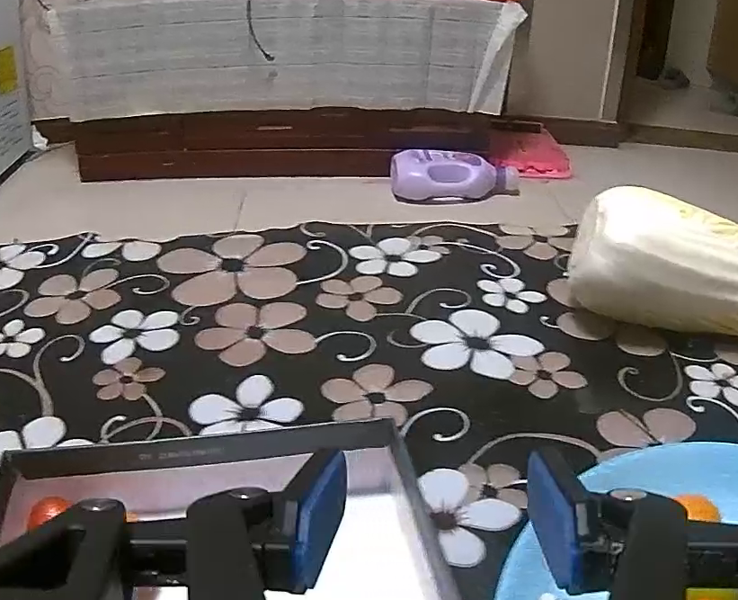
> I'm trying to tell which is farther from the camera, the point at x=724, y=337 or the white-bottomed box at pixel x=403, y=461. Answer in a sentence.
The point at x=724, y=337 is the farther one.
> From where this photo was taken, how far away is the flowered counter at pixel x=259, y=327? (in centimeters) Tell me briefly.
About 41.6 centimetres.
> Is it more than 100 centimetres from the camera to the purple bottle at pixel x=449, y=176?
yep
